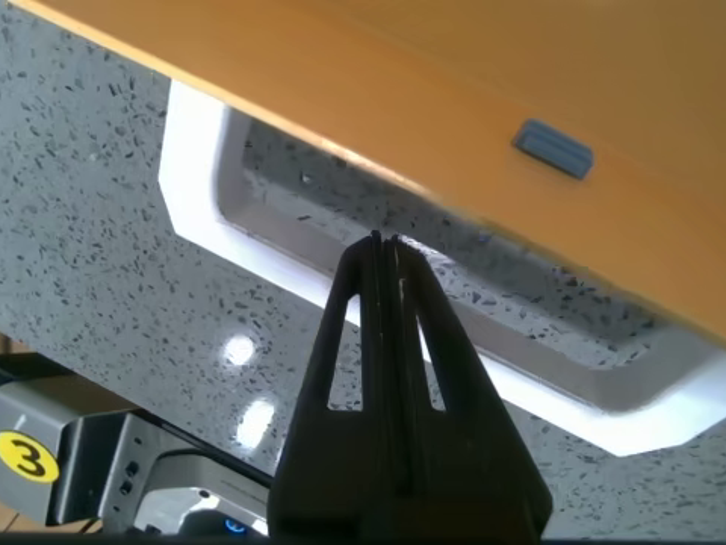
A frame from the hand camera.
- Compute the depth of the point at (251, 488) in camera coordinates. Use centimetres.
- Around 32.6 cm.
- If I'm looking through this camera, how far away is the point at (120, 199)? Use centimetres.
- Roughly 17.1 cm.
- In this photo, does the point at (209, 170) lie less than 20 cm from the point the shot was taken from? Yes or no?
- yes
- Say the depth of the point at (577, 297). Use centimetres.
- 15.0 cm.
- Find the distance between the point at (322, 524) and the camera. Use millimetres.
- About 61 mm.
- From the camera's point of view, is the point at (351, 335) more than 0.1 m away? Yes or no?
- yes
